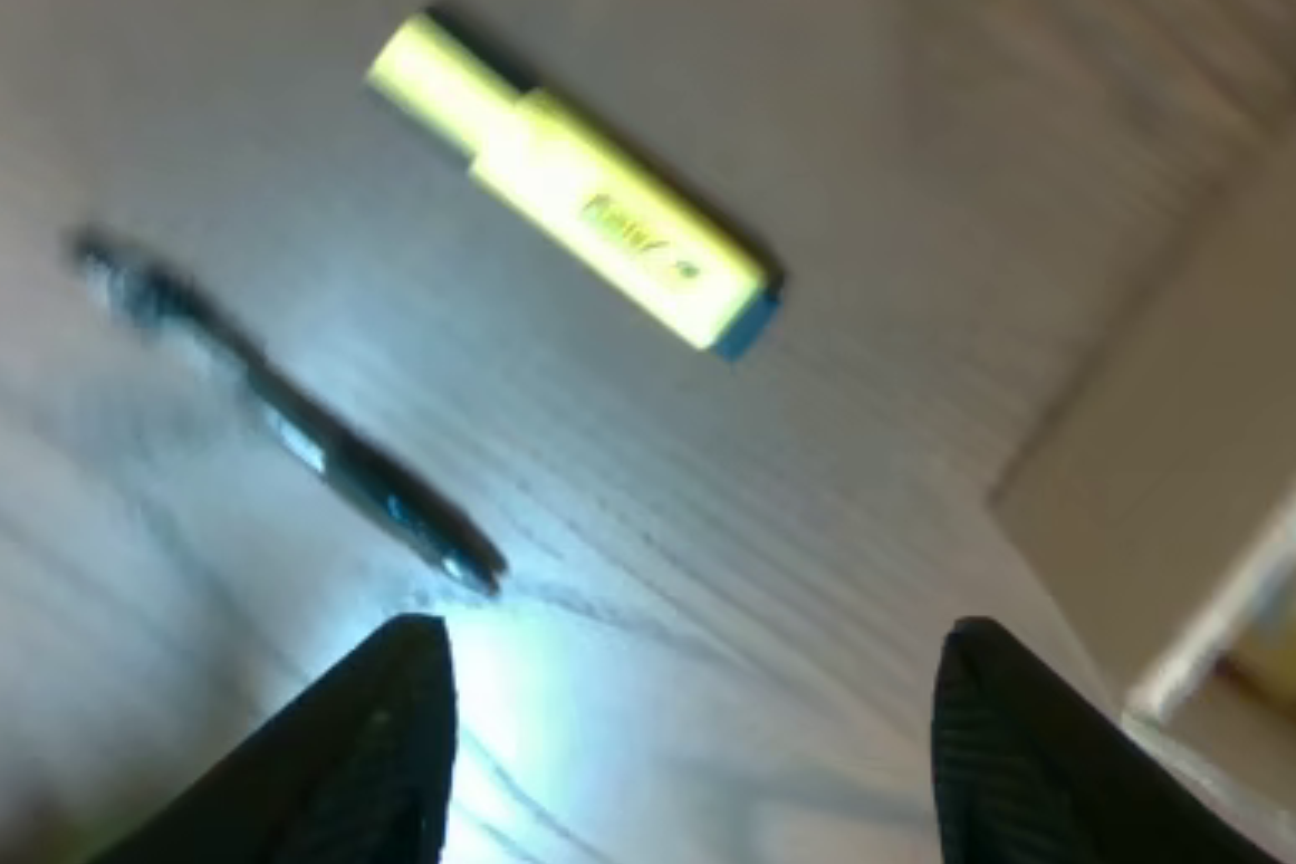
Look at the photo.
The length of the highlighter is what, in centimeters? Physically, the highlighter is about 11.4 centimeters in length.
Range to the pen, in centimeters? From the viewpoint of this photo, the pen is 28.3 centimeters away.
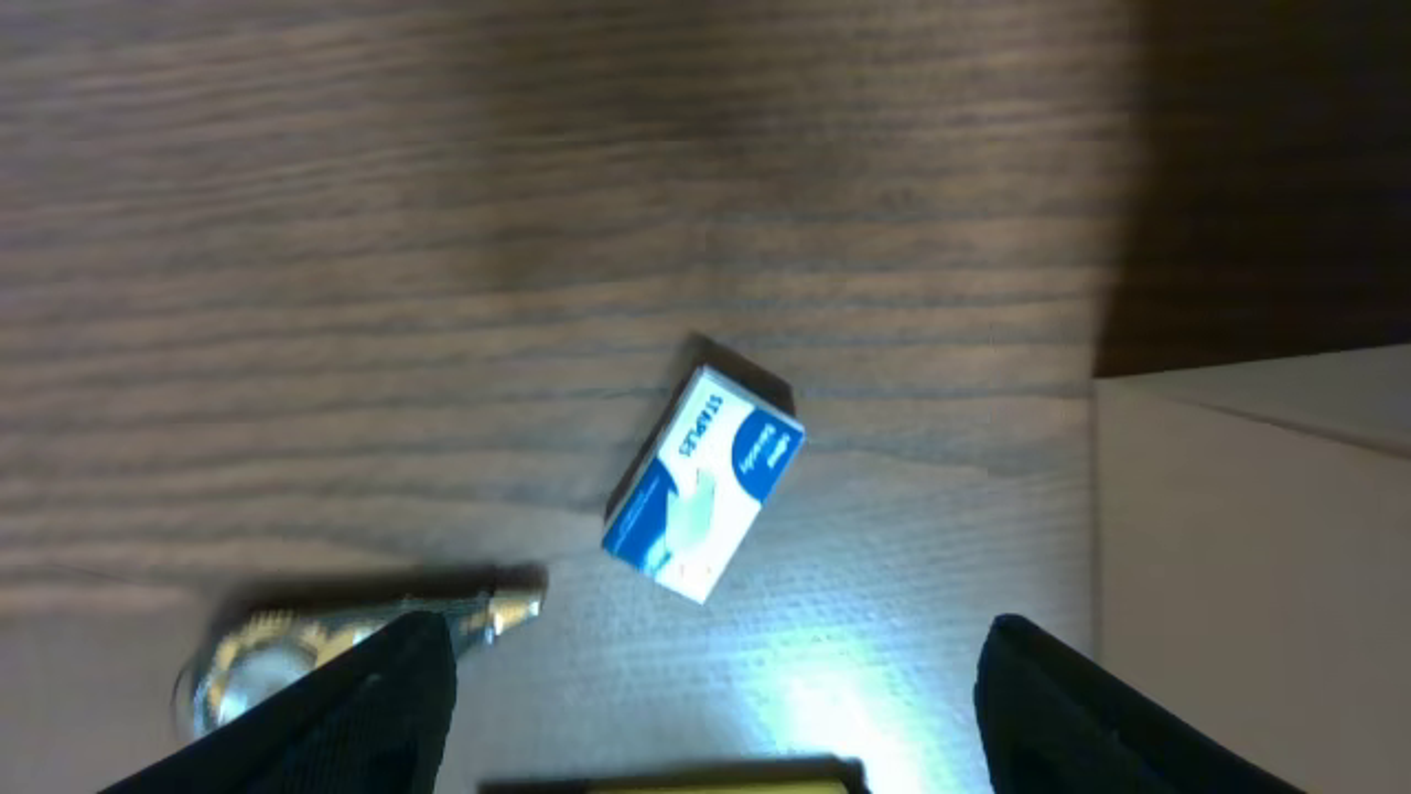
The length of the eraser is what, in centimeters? Physically, the eraser is about 5.3 centimeters in length.
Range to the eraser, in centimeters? From the viewpoint of this photo, the eraser is 17.7 centimeters away.
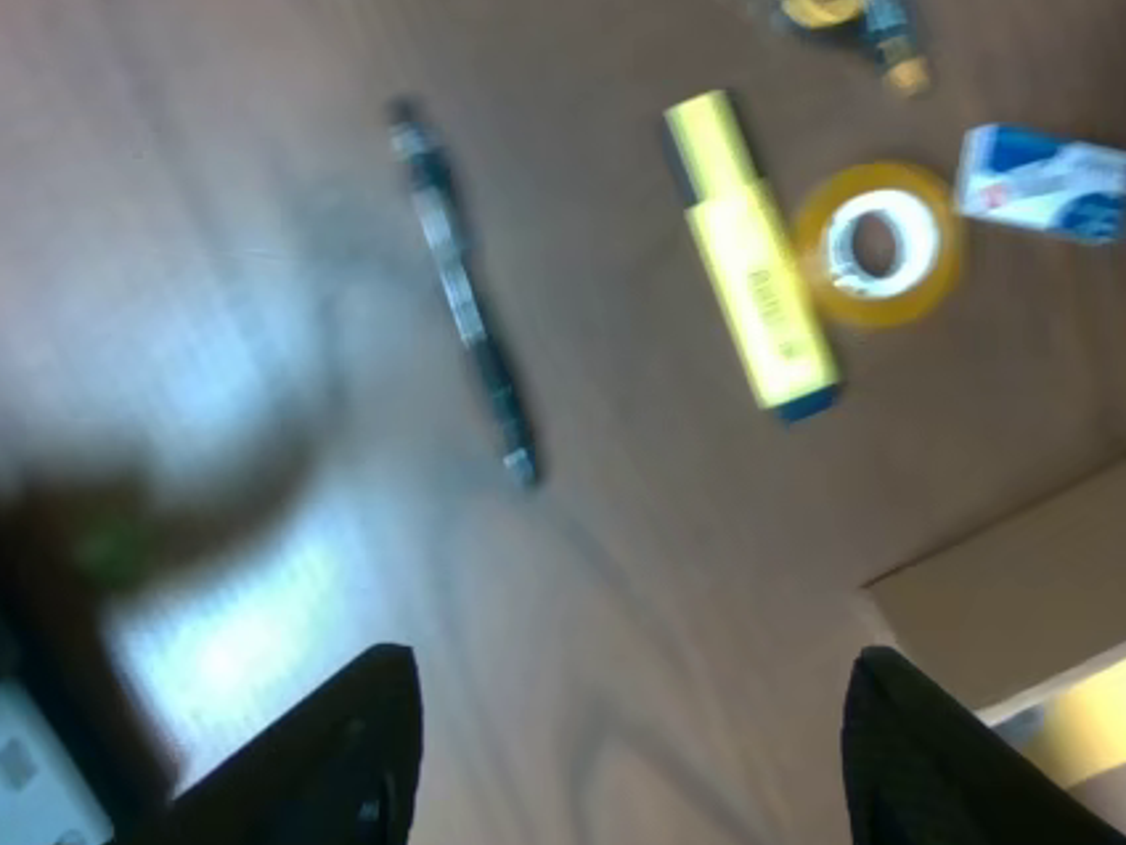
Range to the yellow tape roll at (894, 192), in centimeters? From the viewpoint of this photo, the yellow tape roll at (894, 192) is 28.9 centimeters away.
